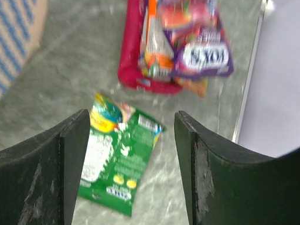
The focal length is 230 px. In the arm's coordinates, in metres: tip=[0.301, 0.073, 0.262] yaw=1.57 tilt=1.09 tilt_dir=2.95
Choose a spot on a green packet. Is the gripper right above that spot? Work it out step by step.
Green packet: at (116, 165)
Going straight down, the gripper lands at: (86, 120)
Offset right in the image ≈ 0.046 m
Offset up in the image ≈ -0.071 m
Image right, in the arm's axes = (cos(yaw), sin(yaw)) = (cos(1.57), sin(1.57)) = (0.001, 1.000)
Image up, in the arm's axes = (-sin(yaw), cos(yaw)) = (-1.000, 0.001)
Move = offset right × image right + offset up × image up = 0.046 × (0.001, 1.000) + (-0.071) × (-1.000, 0.001) = (0.071, 0.046) m
New position = tip + move = (0.301, 0.073) + (0.071, 0.046) = (0.372, 0.119) m
Length of the move = √(0.071² + 0.046²) = 0.085 m
Lined up (within 0.02 m)? 0.085 ≥ 0.02, so no
